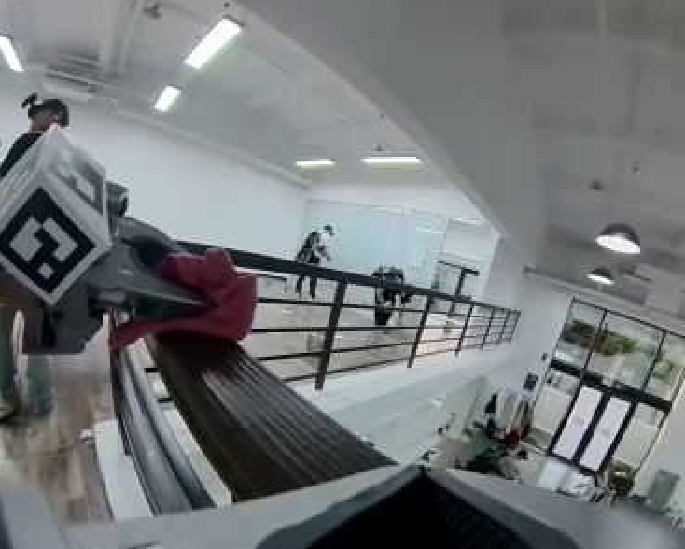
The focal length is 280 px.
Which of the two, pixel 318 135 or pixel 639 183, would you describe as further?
pixel 318 135

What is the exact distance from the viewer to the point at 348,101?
4.586 m

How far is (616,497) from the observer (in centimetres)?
325.6

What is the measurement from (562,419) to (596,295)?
338.1 centimetres

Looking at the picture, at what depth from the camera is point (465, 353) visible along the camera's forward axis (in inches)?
155.02

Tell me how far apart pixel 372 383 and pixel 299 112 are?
534.2 cm

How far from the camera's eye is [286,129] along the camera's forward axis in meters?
6.469

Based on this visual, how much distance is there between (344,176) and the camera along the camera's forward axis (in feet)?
22.601

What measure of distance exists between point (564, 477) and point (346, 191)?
885.2cm

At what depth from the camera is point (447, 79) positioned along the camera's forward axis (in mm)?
1858

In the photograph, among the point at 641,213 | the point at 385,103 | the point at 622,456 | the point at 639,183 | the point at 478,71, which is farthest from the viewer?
the point at 622,456

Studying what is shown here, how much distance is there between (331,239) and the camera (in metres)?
6.782

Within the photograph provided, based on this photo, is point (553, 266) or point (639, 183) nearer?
point (639, 183)

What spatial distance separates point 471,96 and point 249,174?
5.647 meters

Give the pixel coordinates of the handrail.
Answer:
(258, 413)

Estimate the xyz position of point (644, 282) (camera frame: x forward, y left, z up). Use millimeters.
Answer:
(3466, -5653, 133)

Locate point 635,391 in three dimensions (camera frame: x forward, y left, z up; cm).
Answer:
(400.4, -689.8, -258.6)

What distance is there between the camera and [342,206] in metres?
6.736
